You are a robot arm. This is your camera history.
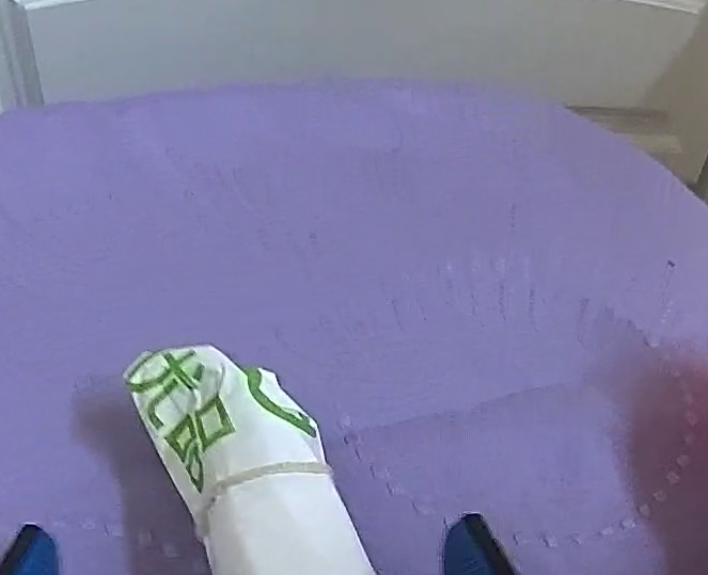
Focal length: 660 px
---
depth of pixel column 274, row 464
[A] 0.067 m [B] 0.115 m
B
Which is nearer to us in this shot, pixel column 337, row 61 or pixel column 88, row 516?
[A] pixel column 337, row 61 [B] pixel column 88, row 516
B
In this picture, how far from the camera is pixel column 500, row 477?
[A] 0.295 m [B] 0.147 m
B
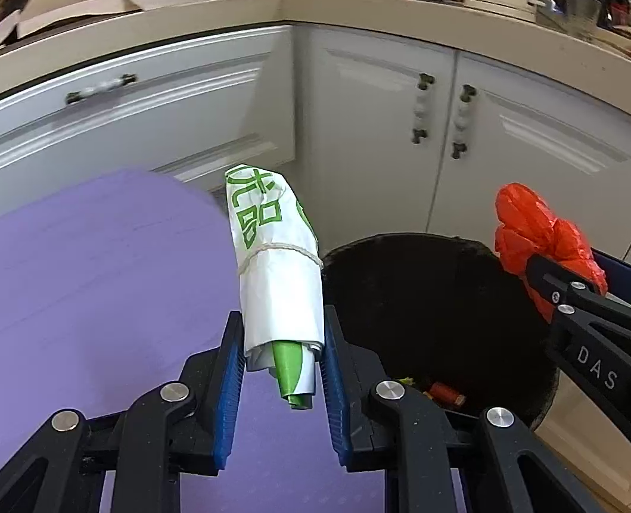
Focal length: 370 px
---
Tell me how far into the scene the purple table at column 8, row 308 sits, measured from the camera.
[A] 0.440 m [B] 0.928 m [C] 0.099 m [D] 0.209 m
D
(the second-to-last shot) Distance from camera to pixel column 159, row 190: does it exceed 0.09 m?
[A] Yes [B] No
A
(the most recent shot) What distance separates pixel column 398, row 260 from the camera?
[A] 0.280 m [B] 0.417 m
B
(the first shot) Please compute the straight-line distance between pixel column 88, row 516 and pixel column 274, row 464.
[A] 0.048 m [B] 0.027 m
A
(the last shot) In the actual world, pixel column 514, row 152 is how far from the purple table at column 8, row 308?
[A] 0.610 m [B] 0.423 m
A
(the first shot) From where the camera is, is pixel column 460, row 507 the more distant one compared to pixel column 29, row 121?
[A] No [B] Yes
A
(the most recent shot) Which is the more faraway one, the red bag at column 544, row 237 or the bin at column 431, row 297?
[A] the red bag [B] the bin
B
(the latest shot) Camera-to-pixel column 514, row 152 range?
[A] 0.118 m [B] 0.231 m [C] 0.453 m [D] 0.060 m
C
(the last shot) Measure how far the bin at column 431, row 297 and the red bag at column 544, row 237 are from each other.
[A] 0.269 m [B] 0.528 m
A
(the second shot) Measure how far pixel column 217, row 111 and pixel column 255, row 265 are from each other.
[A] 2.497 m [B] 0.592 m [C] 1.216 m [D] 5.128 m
B
